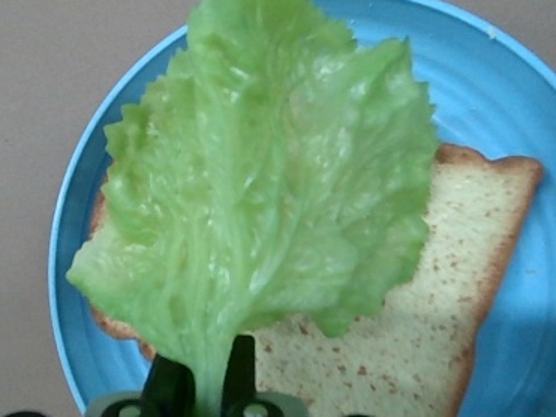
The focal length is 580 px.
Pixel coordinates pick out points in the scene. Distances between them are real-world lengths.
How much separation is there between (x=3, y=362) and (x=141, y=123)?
0.162 meters

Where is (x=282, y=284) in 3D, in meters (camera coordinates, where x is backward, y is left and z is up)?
(-0.135, -0.001, -0.017)

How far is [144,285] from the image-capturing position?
0.136 metres

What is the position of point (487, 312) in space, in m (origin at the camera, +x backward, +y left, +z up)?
(-0.191, -0.067, -0.033)

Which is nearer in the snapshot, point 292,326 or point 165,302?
point 165,302

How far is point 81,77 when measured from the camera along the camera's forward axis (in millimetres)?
245

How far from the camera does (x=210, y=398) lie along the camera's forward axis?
12.9 cm

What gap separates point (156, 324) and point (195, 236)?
0.022 metres

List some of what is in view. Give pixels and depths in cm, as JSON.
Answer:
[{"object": "bread slice", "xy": [439, 294], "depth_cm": 18.9}, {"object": "ruffled green lettuce leaf", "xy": [275, 189], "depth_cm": 13.5}]

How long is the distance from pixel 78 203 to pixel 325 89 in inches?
4.76

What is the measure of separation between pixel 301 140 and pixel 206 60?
30 millimetres

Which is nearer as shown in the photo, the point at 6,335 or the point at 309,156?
the point at 309,156

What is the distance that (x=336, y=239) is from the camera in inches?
5.43

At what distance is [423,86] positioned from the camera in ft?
0.479

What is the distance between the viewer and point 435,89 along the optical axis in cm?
19.9

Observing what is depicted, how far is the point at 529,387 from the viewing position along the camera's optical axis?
7.80 inches

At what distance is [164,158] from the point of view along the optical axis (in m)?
0.140

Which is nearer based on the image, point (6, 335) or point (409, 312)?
point (409, 312)
